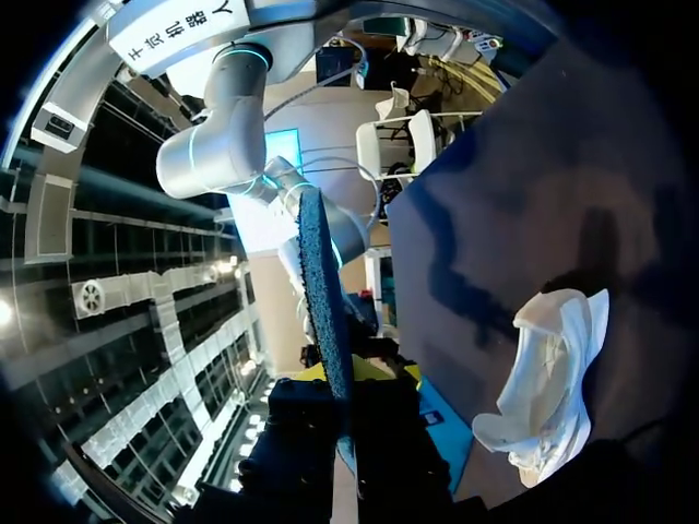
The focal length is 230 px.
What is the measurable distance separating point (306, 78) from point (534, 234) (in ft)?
8.872

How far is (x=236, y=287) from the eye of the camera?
21.783 ft

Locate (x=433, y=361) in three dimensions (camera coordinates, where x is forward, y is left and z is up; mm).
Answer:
(632, -262, -289)

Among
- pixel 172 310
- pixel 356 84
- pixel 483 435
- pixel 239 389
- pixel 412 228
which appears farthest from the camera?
pixel 239 389

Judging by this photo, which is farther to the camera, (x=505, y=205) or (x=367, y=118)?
(x=367, y=118)

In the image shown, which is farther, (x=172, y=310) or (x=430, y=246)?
(x=172, y=310)

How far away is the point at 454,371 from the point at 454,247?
0.309 metres

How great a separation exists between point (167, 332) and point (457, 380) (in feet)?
16.422

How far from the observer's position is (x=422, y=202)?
0.623 m

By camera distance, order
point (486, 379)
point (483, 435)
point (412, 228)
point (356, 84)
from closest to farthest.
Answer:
point (483, 435), point (486, 379), point (412, 228), point (356, 84)

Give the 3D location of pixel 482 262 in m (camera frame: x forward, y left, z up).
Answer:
(0.381, -0.253, 0.009)

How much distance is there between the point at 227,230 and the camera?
20.853 feet

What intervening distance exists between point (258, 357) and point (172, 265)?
4.023 m

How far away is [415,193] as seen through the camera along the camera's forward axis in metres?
0.661

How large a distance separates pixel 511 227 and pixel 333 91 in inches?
96.31

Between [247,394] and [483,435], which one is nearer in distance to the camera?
[483,435]

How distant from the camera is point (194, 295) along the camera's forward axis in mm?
4778

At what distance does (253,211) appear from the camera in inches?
68.61

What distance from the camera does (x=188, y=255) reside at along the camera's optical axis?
4753 mm

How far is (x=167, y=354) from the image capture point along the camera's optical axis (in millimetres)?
3366

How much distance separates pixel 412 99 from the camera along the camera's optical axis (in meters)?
1.533

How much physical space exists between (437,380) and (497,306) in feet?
1.220

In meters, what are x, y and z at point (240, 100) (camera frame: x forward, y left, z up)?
(0.260, 0.165, 0.257)
